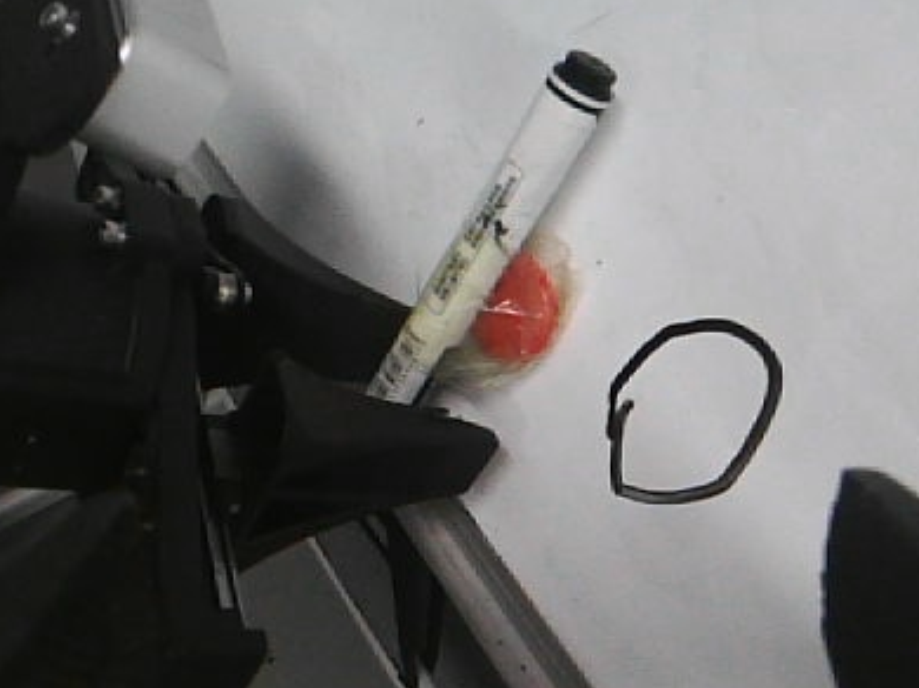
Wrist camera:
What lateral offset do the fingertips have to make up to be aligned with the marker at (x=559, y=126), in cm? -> 1.7 centimetres right, approximately.
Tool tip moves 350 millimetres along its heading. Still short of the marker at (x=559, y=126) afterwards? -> no
